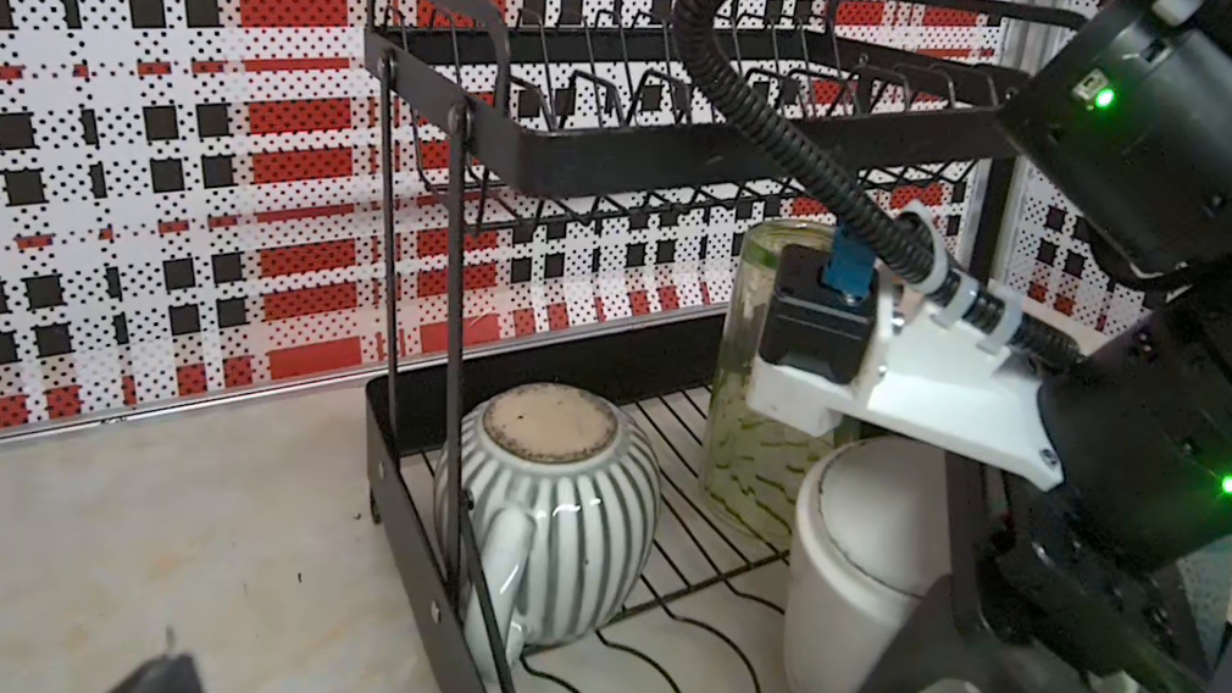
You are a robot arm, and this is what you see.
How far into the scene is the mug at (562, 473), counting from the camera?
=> 33.2 cm.
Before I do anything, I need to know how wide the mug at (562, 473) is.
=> 7.8 cm.
